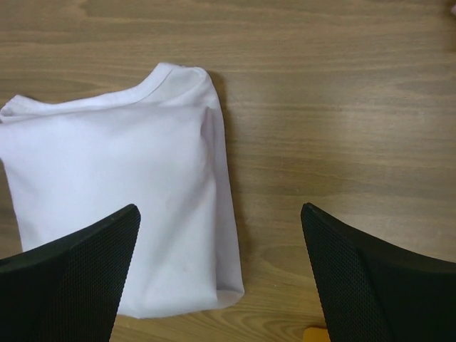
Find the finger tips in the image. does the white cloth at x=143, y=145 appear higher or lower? higher
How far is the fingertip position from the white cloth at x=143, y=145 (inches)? 3.8
